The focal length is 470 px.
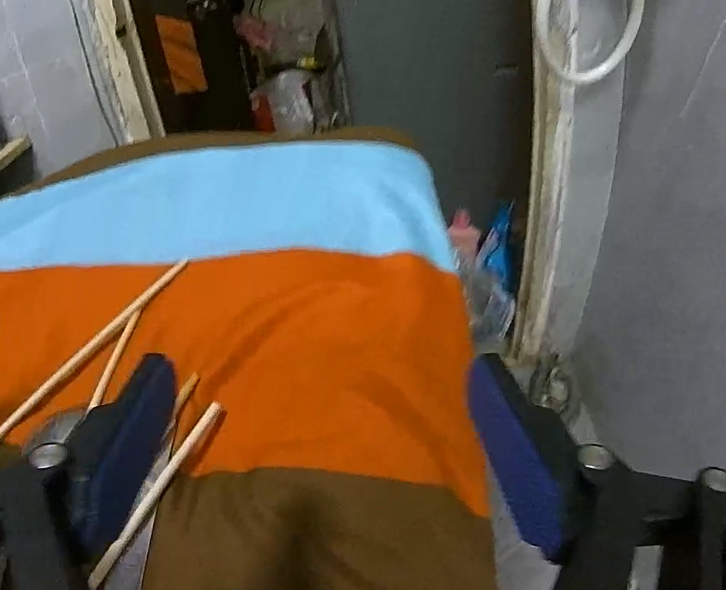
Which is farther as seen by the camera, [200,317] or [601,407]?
[601,407]

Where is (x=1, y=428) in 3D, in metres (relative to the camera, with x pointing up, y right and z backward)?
(-0.081, -0.195, -0.197)

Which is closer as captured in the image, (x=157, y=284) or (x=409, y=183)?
(x=157, y=284)

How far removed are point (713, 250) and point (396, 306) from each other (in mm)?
507

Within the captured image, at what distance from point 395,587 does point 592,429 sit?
984 mm

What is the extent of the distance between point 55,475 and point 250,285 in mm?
223

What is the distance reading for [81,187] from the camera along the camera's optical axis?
39.8 centimetres

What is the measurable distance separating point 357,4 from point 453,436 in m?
0.950

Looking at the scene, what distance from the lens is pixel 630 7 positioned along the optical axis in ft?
1.672

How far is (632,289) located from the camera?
0.754 meters

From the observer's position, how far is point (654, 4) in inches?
18.93

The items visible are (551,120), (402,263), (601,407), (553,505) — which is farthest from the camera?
(601,407)

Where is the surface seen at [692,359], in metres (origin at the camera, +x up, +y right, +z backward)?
(-0.111, 0.489, -0.573)

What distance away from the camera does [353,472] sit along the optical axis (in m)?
0.193

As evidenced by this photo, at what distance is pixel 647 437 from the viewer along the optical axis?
717 millimetres

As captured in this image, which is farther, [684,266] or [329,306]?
[684,266]

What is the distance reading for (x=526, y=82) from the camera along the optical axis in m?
0.774

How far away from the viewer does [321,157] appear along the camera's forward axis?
391 mm

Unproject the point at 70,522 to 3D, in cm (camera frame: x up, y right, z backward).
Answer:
(-3.9, -4.6, -6.0)

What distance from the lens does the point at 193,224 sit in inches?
13.17

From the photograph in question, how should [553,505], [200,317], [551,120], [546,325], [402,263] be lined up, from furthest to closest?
[546,325], [551,120], [402,263], [200,317], [553,505]

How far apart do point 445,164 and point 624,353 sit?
2.115 feet

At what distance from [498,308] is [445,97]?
51.9 cm
